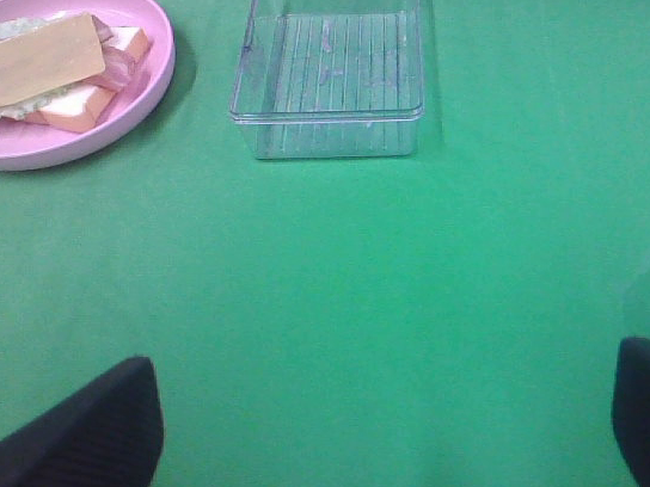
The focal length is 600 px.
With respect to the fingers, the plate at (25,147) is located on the left.
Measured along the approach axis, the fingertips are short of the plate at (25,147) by 34.4 cm.
